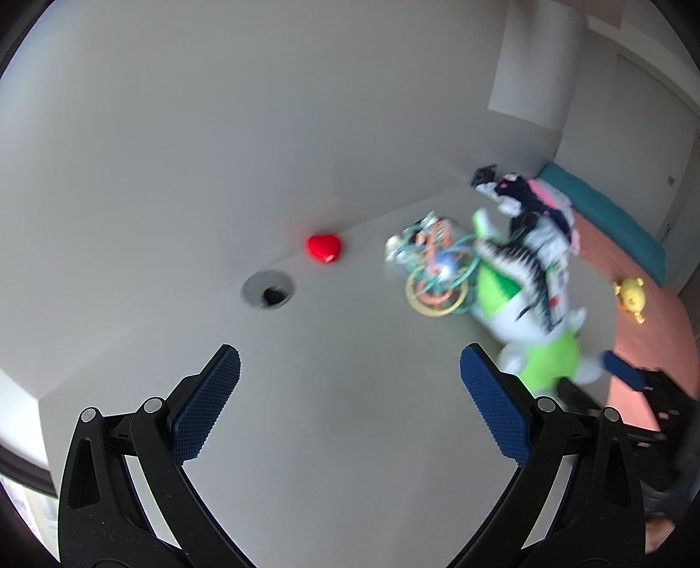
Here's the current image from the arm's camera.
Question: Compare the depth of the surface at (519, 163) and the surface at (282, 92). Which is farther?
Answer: It would be the surface at (519, 163).

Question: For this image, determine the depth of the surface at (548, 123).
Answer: That's 1082 mm.

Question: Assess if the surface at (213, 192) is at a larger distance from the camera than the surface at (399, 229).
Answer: no

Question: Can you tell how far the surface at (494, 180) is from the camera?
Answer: Depth: 758 mm.

